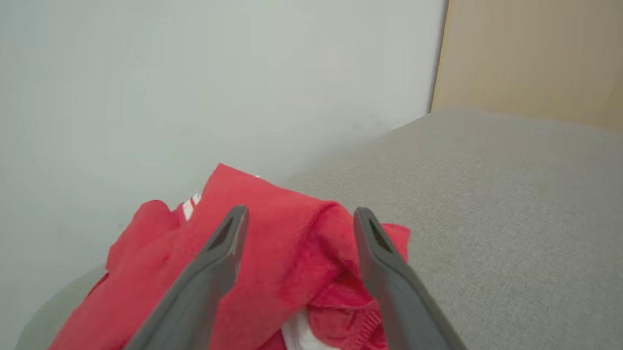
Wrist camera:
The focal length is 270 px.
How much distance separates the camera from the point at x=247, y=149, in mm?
632 millimetres from the camera.
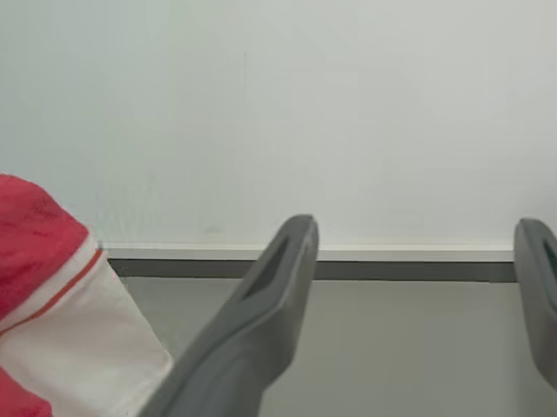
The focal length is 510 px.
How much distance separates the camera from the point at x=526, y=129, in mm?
621 millimetres from the camera.
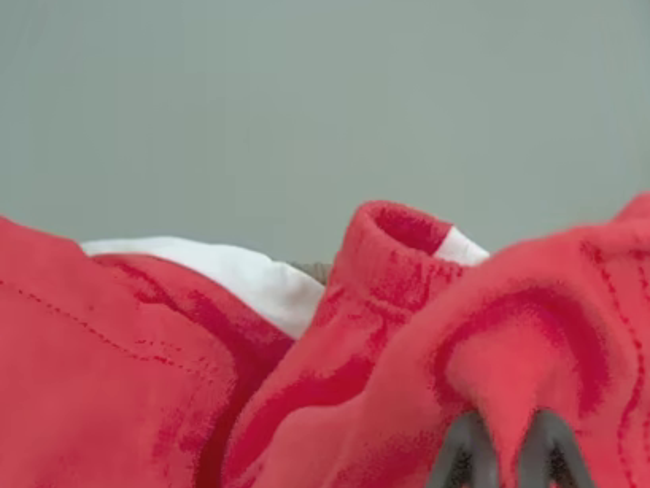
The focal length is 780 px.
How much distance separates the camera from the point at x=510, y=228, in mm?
437 millimetres from the camera.
